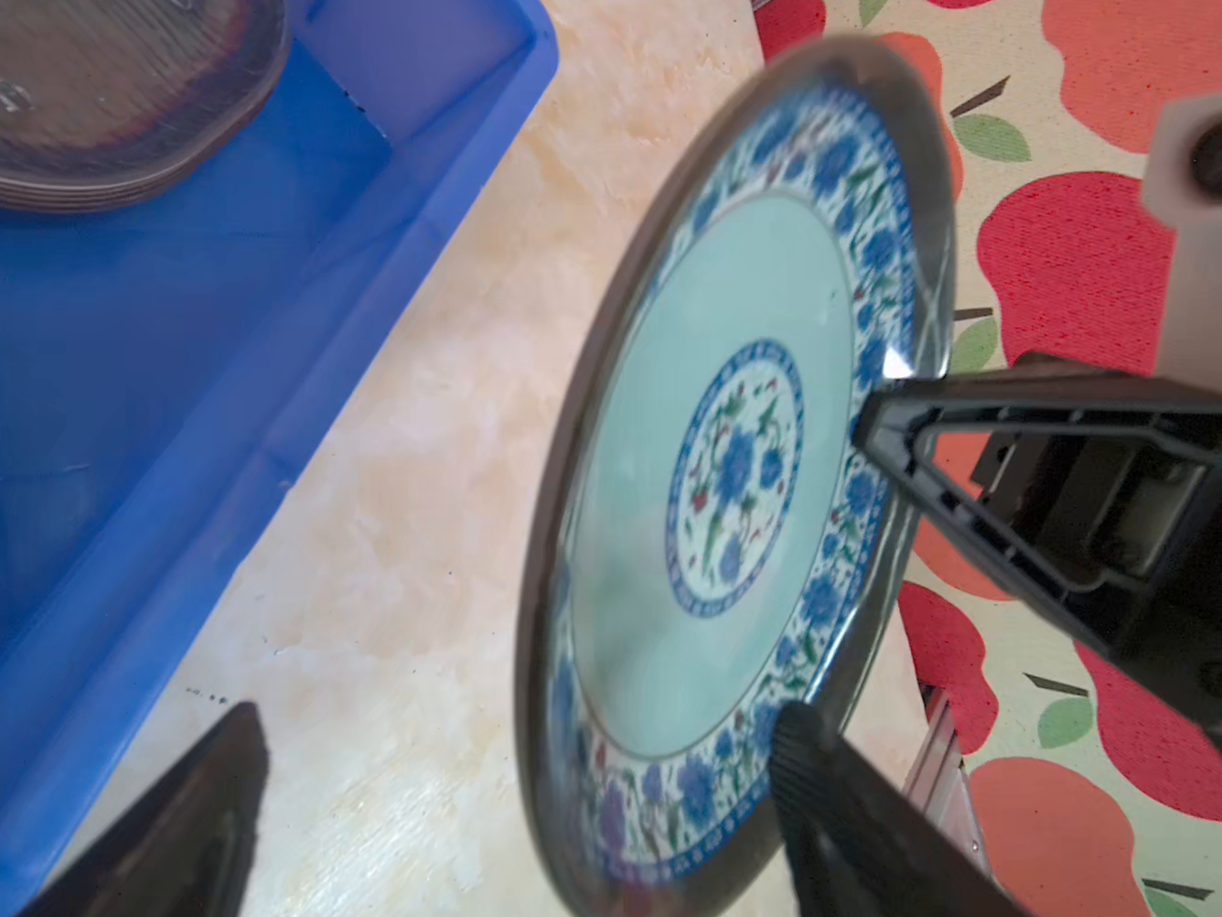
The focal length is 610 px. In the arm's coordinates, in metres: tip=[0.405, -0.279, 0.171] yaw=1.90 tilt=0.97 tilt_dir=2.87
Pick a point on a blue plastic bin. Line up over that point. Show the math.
Blue plastic bin: pixel (135, 354)
Where the gripper would land: (517, 734)
Gap right in the image ≈ -0.039 m
Gap up in the image ≈ 0.086 m
Image right, in the arm's axes = (cos(yaw), sin(yaw)) = (cos(1.90), sin(1.90)) = (-0.323, 0.946)
Image up, in the arm's axes = (-sin(yaw), cos(yaw)) = (-0.946, -0.323)
Move = gap right × image right + gap up × image up = -0.039 × (-0.323, 0.946) + 0.086 × (-0.946, -0.323) = (-0.069, -0.065) m
Goal = tip + move = (0.405, -0.279) + (-0.069, -0.065) = (0.336, -0.344) m
Length of the move = √((-0.069)² + (-0.065)²) = 0.095 m
Lined up before moving (within 0.02 m)? 0.095 ≥ 0.02, so no
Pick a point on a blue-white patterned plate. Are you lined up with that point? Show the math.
Blue-white patterned plate: pixel (721, 537)
Where the gripper would land: (517, 734)
Gap right in the image ≈ 0.049 m
Gap up in the image ≈ 0.029 m
Image right, in the arm's axes = (cos(yaw), sin(yaw)) = (cos(1.90), sin(1.90)) = (-0.323, 0.946)
Image up, in the arm's axes = (-sin(yaw), cos(yaw)) = (-0.946, -0.323)
Move = gap right × image right + gap up × image up = 0.049 × (-0.323, 0.946) + 0.029 × (-0.946, -0.323) = (-0.043, 0.037) m
Goal = tip + move = (0.405, -0.279) + (-0.043, 0.037) = (0.362, -0.242) m
Length of the move = √((-0.043)² + 0.037²) = 0.057 m
Lined up (within 0.02 m)? 0.057 ≥ 0.02, so no
